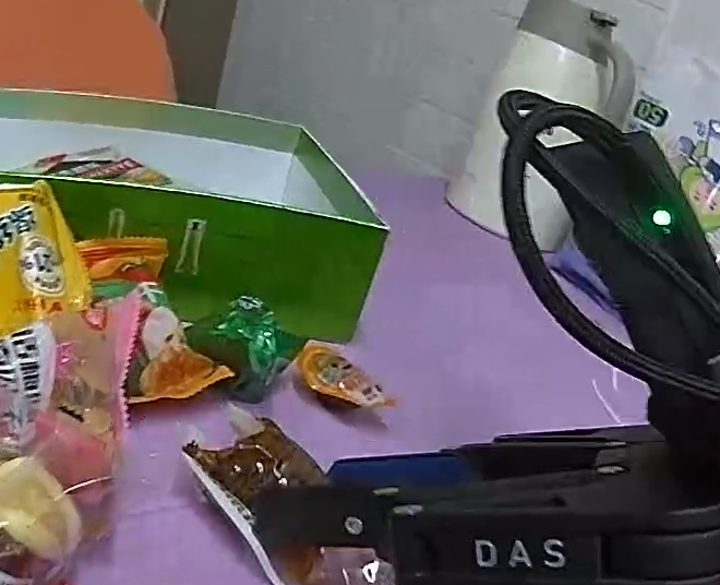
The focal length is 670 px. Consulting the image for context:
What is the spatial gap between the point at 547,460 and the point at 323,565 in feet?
0.271

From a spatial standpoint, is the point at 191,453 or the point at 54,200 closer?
the point at 191,453

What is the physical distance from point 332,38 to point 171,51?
12.98 inches

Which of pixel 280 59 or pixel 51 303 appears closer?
pixel 51 303

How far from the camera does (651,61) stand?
645mm

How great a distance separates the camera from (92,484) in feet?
0.542

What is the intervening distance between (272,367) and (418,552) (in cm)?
14.9

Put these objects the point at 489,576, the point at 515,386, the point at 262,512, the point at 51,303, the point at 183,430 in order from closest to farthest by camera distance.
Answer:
the point at 489,576 < the point at 262,512 < the point at 51,303 < the point at 183,430 < the point at 515,386

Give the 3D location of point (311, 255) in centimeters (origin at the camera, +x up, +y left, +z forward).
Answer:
(1.8, 2.3, 33.0)

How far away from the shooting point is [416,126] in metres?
0.897

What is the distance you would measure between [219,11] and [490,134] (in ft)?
2.332

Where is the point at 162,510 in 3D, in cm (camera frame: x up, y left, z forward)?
(-7.3, 6.6, 21.1)

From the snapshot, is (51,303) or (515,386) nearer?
(51,303)

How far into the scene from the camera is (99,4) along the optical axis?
0.749m

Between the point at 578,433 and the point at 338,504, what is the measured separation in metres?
0.092

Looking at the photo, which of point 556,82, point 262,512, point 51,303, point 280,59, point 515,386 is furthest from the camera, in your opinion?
point 280,59

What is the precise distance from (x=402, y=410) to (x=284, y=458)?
111mm

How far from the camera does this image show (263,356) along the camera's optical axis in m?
0.265

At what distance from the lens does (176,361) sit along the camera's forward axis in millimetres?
258

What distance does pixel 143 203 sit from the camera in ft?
0.962

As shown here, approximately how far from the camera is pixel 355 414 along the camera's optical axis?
12.01 inches

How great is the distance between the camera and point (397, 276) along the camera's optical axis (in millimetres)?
477

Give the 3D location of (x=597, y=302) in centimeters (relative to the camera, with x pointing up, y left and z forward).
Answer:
(0.3, -22.2, 60.7)
